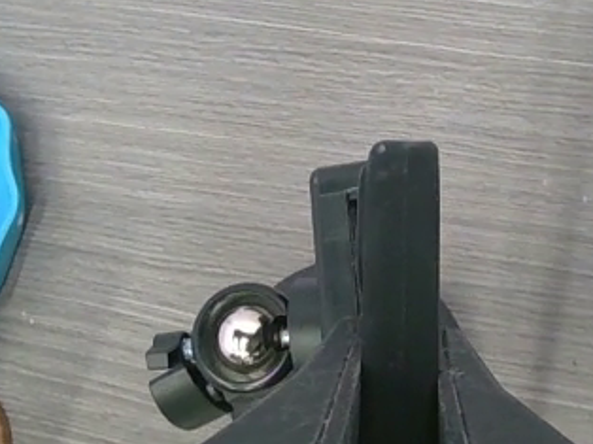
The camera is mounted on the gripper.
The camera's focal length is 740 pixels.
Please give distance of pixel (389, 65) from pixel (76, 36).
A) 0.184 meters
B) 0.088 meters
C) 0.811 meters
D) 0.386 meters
A
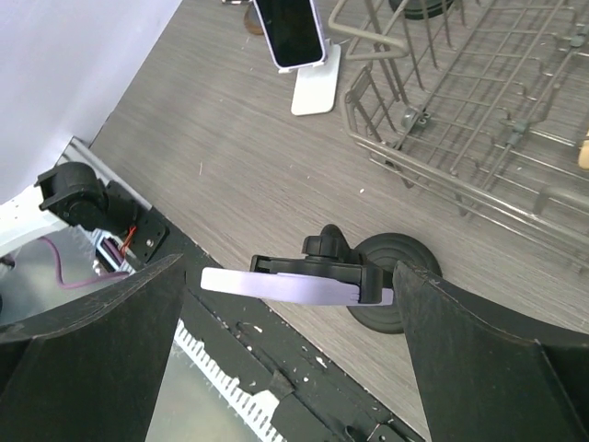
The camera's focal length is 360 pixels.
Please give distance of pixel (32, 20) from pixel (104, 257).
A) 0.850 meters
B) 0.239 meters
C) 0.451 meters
C
